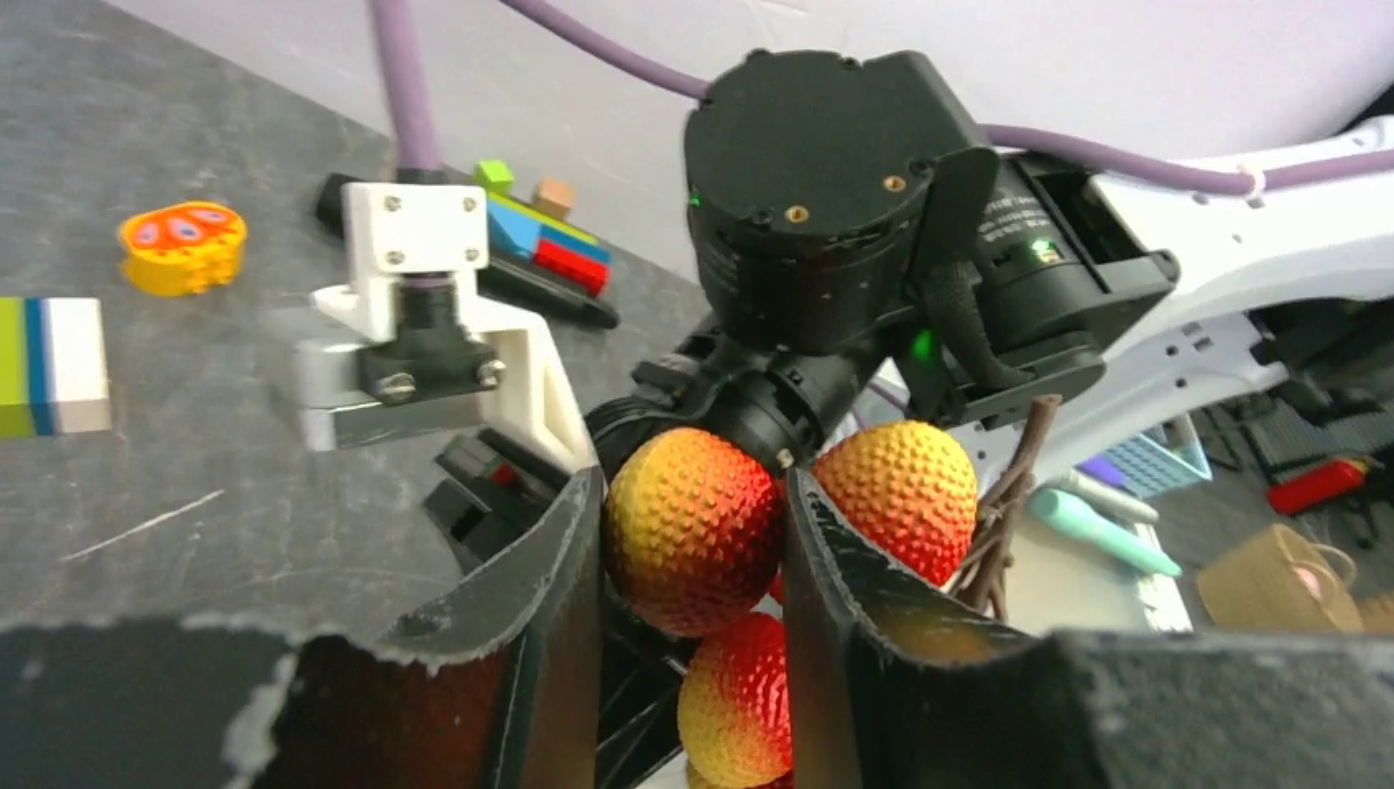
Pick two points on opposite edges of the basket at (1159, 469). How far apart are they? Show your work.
Actual span ≈ 11.1 cm
Edge pixels: (1124, 479), (1201, 445)
Span in pixels = √((1201 - 1124)² + (479 - 445)²) = 84 px
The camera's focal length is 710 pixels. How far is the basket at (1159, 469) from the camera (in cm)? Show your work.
Distance = focal length · actual span / span in pixels = 710 · 11.1 / 84 = 93.8 cm
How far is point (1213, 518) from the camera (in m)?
2.891
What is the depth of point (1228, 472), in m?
3.261
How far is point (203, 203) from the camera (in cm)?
43.5
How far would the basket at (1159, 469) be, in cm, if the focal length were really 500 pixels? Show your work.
Distance = focal length · actual span / span in pixels = 500 · 11.1 / 84 = 66.1 cm
